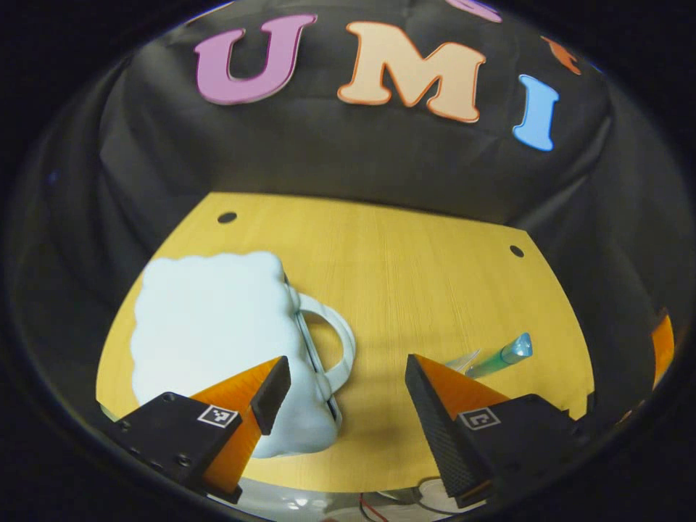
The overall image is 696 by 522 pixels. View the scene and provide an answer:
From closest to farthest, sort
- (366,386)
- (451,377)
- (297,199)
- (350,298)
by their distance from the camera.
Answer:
(451,377), (366,386), (350,298), (297,199)

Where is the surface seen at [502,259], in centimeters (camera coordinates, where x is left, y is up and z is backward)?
(-43.9, 0.8, -55.8)

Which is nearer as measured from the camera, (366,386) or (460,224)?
(366,386)

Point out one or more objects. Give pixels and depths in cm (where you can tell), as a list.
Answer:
- pale blue suitcase (214, 326)
- wooden table (410, 261): 50.5 cm

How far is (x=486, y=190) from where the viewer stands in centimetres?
57.9

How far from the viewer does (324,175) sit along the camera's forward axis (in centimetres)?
61.4

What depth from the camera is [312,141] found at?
1.775 ft

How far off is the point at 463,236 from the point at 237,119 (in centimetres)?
76.5

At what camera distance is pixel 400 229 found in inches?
23.31

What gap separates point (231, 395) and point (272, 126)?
66.8 cm

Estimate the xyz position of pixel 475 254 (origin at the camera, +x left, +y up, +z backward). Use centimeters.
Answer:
(-34.2, 2.2, -55.9)

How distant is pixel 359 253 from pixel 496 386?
0.422 metres

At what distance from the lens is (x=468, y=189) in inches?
23.18

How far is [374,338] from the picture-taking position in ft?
1.178

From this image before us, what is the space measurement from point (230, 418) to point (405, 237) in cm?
55.8

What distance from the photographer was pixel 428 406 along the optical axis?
0.289 feet

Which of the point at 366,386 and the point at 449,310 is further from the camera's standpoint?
the point at 449,310

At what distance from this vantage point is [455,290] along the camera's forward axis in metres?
0.455
